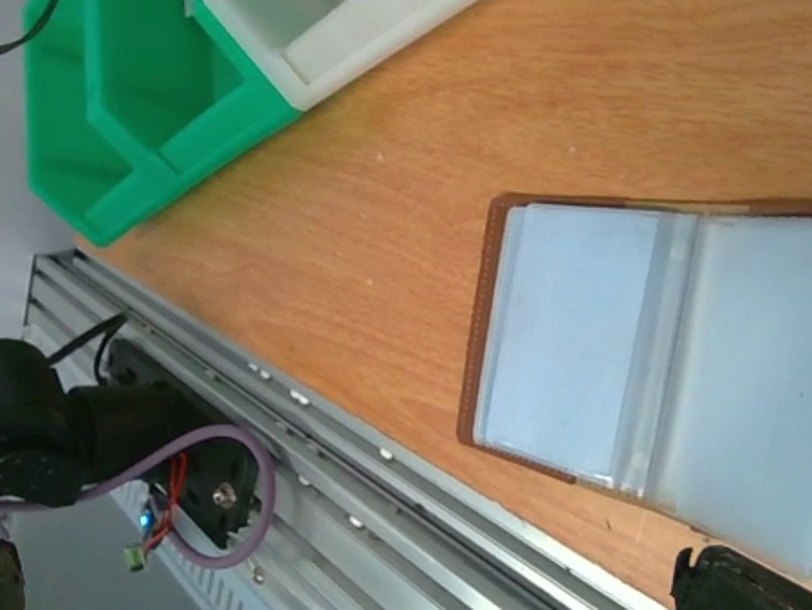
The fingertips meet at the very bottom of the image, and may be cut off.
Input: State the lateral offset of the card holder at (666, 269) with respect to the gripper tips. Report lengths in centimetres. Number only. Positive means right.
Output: 10.4
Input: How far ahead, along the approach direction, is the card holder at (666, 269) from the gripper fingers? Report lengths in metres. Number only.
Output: 0.147
